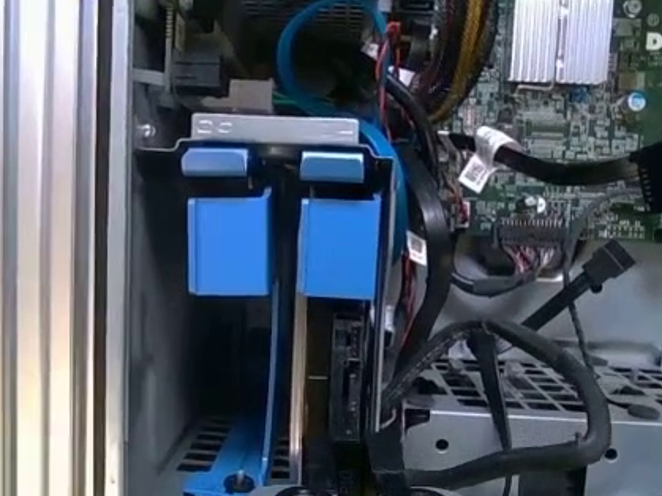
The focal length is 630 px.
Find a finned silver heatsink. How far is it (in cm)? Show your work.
Location: (561, 30)
Edge pixels: (512, 32), (609, 35)
Size in the image = √((609 - 512)² + (35 - 32)²) = 97 px
Physical size ≈ 4.3 cm
Distance from the camera = focal length · physical size / size in the image = 630 · 4.3 / 97 = 27.9 cm
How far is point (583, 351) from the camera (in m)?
0.289
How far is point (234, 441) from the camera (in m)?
0.241
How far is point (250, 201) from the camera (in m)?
0.165
